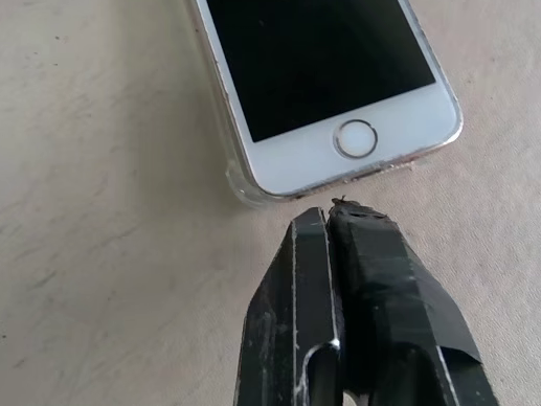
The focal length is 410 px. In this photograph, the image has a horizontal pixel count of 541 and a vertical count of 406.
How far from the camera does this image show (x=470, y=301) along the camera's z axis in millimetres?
112

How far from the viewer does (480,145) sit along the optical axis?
0.119 metres

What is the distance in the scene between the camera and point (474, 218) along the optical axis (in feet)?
0.379

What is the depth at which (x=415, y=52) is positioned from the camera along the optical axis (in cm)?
11.7

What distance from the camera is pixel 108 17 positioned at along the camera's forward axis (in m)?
0.130

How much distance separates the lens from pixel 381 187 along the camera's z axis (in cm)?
11.6

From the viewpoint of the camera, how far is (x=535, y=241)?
4.50 inches

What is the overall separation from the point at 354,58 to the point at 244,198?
0.051 metres

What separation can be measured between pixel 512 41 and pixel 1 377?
17.6cm

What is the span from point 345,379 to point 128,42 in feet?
0.378

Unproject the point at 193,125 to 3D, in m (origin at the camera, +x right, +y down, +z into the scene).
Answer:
(-0.023, -0.023, 0.123)

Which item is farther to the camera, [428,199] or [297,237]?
[428,199]

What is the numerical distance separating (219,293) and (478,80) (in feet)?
0.327

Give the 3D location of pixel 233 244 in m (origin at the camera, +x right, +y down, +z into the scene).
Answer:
(-0.010, 0.011, 0.116)

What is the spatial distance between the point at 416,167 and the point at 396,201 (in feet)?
0.039

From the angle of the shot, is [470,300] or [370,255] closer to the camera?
[370,255]

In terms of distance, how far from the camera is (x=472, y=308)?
0.366ft

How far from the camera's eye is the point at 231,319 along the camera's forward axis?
11.3 cm

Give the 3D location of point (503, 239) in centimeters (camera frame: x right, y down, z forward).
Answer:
(6.6, 1.0, 11.5)

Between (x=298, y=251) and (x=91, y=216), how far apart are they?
72 millimetres

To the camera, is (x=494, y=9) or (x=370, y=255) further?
(x=494, y=9)
